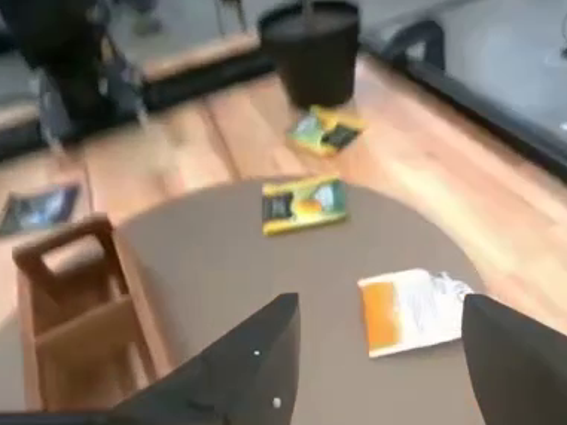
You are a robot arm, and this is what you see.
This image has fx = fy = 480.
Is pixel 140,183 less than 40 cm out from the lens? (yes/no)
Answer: no
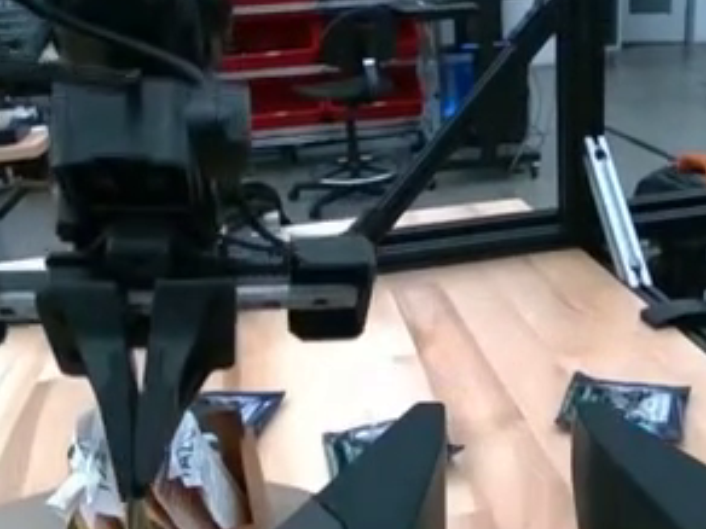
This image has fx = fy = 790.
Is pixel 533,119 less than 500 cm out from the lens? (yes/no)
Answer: yes
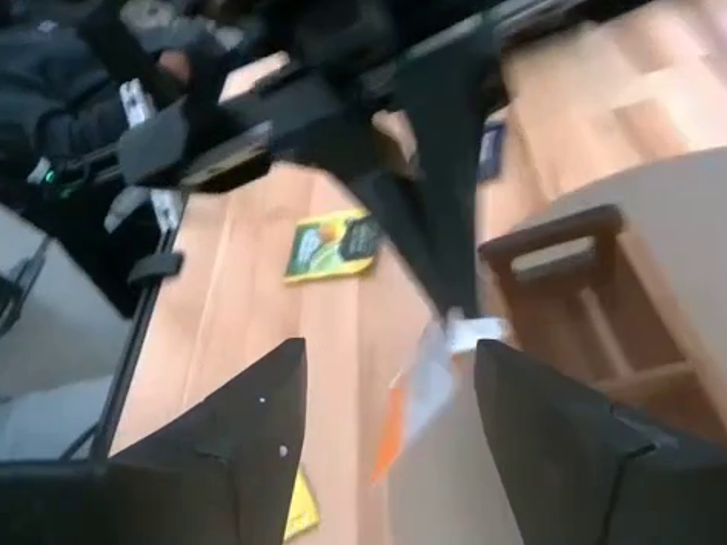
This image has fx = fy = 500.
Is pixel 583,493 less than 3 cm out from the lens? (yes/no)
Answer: no
